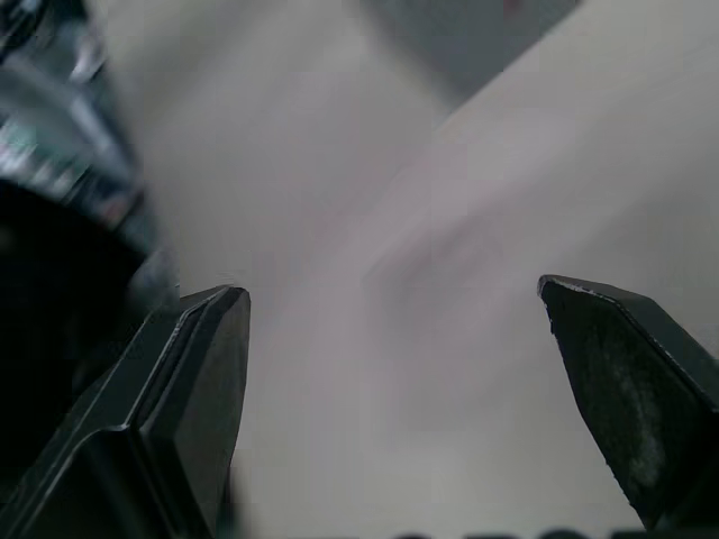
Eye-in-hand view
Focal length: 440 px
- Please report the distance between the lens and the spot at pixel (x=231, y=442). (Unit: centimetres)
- ~8.1 cm
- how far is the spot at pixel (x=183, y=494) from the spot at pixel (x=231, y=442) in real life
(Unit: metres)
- ~0.020 m
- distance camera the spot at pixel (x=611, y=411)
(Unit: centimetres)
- ~7.6 cm
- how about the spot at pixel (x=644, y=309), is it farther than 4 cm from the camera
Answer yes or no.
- yes
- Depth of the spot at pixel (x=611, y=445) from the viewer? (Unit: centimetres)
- ~7.7 cm
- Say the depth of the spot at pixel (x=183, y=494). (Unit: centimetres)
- ~6.1 cm
